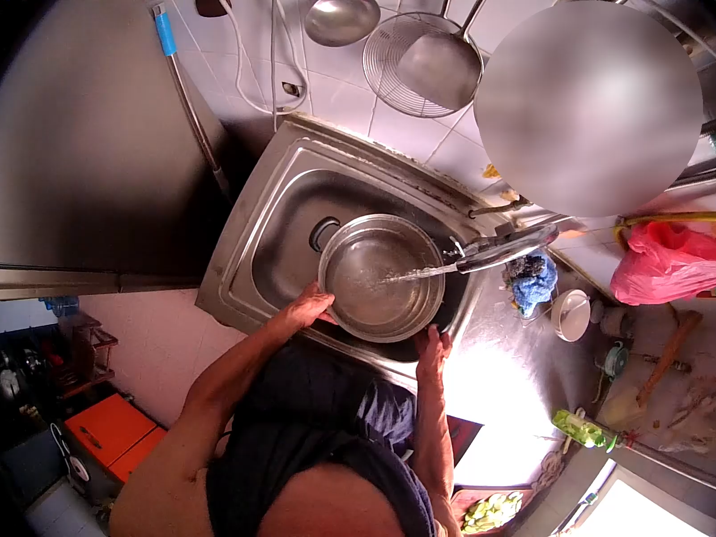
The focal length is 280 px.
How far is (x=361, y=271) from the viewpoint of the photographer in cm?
76.8

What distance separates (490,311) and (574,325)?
0.999 feet

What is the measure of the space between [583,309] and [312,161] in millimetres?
872

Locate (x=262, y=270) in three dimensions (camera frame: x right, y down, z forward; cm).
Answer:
(-26.5, 0.3, 73.1)

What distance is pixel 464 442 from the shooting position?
0.693 m

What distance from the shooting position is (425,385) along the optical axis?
0.520 metres

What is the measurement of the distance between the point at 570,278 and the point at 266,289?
929 millimetres

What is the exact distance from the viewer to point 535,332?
2.198ft

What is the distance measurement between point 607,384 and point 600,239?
66.0 centimetres

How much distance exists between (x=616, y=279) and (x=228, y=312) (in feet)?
3.006

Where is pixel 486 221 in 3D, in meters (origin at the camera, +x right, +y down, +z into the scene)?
(0.329, -0.124, 0.649)

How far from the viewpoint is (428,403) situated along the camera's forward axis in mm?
485

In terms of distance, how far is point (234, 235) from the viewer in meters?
0.628

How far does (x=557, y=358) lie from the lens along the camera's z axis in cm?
66.7

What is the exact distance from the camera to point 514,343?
662 mm

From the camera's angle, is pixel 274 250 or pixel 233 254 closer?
pixel 233 254

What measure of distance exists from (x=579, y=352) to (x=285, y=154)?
1.099m

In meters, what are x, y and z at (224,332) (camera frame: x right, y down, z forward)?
(-0.726, 0.335, 1.337)

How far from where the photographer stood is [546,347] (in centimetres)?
66.8
